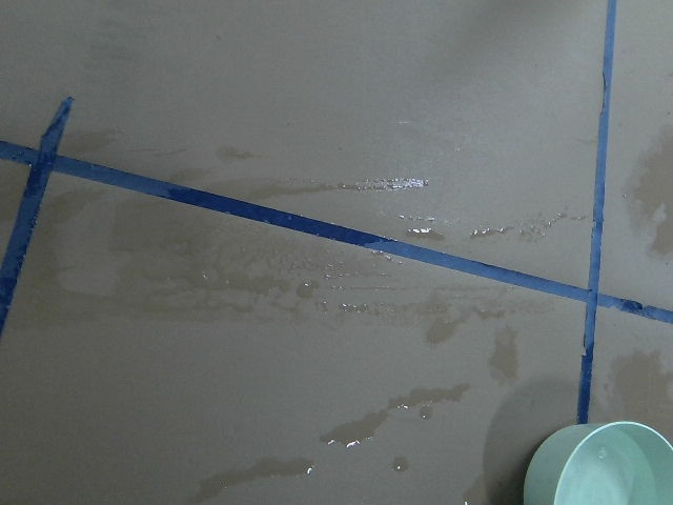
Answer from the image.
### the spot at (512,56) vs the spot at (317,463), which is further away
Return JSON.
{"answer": "spot at (512,56)"}

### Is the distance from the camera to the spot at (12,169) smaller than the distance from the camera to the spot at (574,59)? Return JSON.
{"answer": true}

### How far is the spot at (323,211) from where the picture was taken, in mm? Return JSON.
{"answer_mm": 325}

